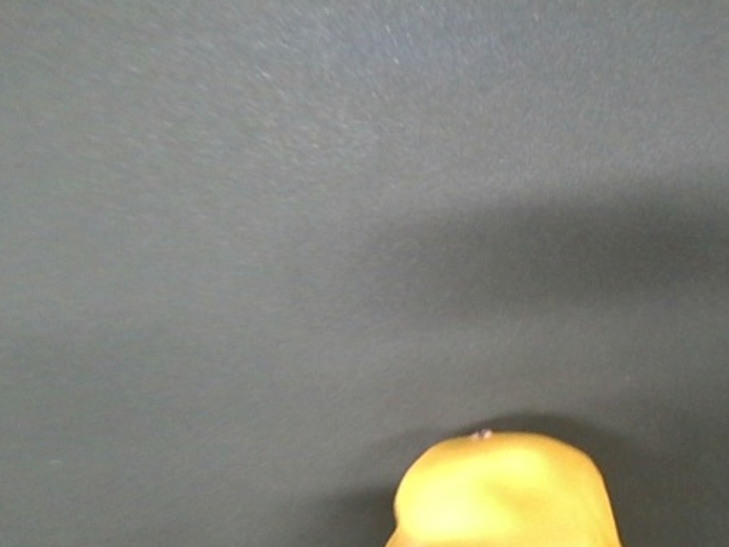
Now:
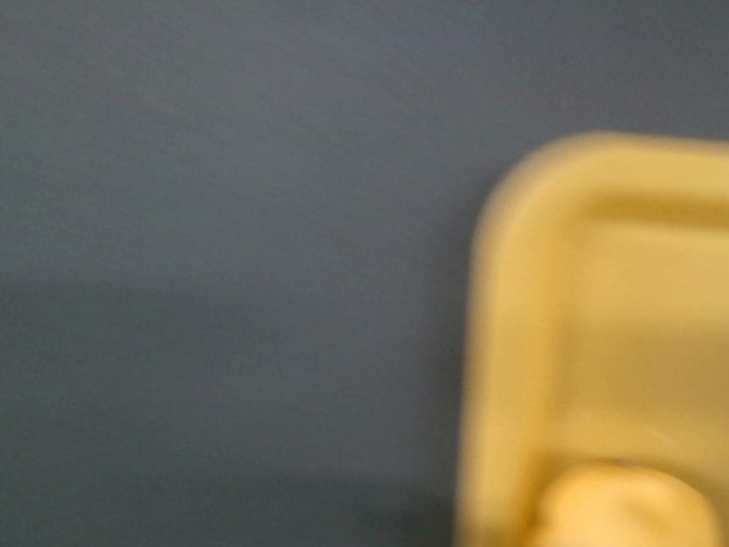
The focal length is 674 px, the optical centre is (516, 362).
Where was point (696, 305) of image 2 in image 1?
out of view
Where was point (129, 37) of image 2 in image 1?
out of view
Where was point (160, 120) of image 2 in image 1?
out of view
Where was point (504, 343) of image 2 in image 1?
out of view
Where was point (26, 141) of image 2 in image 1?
out of view
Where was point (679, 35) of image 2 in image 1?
out of view
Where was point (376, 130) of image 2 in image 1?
out of view
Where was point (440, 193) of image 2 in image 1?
out of view
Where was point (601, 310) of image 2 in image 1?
out of view
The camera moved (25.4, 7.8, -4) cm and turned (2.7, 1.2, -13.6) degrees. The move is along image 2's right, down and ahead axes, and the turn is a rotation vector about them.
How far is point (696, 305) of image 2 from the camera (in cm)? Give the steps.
In image 1: out of view, so can't triangulate
Depth by eye ≈ 22.2 cm
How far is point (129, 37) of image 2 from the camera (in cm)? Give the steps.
In image 1: out of view, so can't triangulate
Depth by eye ≈ 21.4 cm
